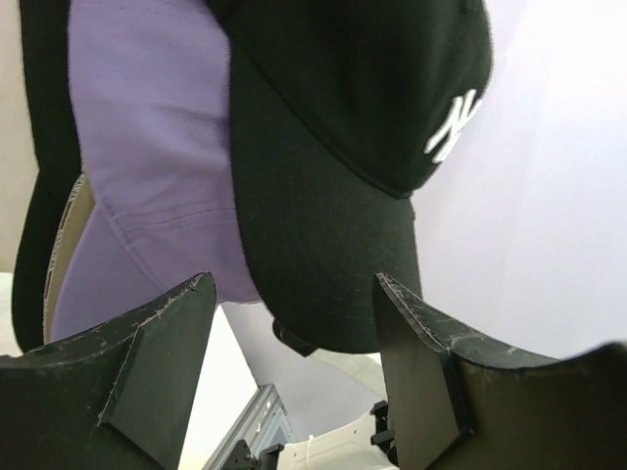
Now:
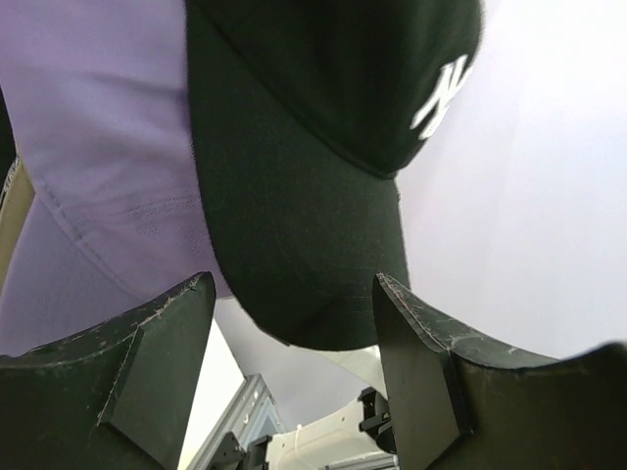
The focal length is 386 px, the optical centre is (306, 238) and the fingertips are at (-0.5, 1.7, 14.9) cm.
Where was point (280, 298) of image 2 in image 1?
[302, 303]
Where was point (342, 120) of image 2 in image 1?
[362, 148]
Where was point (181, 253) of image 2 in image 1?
[215, 258]
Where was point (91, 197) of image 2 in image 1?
[142, 207]
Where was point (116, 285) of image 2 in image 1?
[155, 286]
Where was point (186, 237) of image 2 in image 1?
[220, 244]
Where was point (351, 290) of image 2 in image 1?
[364, 297]
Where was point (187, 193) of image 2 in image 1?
[224, 205]
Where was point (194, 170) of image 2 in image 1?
[231, 185]
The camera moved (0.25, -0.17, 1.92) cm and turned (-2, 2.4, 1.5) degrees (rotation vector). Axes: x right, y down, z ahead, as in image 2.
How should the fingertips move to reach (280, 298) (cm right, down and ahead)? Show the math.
In image 1: (302, 303)
Lens distortion: small
Corrected for the turn = (302, 303) rotated by (2, -2.4, -1.5) degrees = (287, 290)
Shift in y = 290 - 298 = -8 px, too small to triangulate
Depth by eye ≈ 14.2 cm
Right of the camera = (x - centre x) · depth / focal length = (280 - 306) · 14.2 / 386 = -1.0 cm
Down from the camera = (y - centre y) · depth / focal length = (298 - 238) · 14.2 / 386 = 2.2 cm
From the fingertips = (right, down, depth) - fingertips = (-1.0, 2.2, 14.2) - (-0.5, 1.7, 14.9) = (-0.5, 0.5, -0.7) cm
Would the fingertips close on that exact spot? yes
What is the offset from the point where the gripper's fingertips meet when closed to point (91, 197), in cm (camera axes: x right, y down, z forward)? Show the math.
In image 1: (142, 207)
Lens distortion: small
Corrected for the turn = (142, 207) rotated by (2, -2.4, -1.5) degrees = (121, 197)
Shift in x = 121 - 91 = 30 px
Pixels from centre = 121 - 306 = -185 px
Depth = (focal length · move right - pixels from centre · move ahead) / shift = (386 · 0.25 - (-185) · 1.92) / 30 = (96.5 - (-355.2)) / 30 = 451.7 / 30 = 15.1 cm
Right of the camera = (x - centre x) · depth / focal length = (91 - 306) · 15.1 / 386 = -8.4 cm
Down from the camera = (y - centre y) · depth / focal length = (197 - 238) · 15.1 / 386 = -1.6 cm
From the fingertips = (right, down, depth) - fingertips = (-8.4, -1.6, 15.1) - (-0.5, 1.7, 14.9) = (-7.9, -3.3, 0.2) cm
Would the fingertips close on that exact spot? no
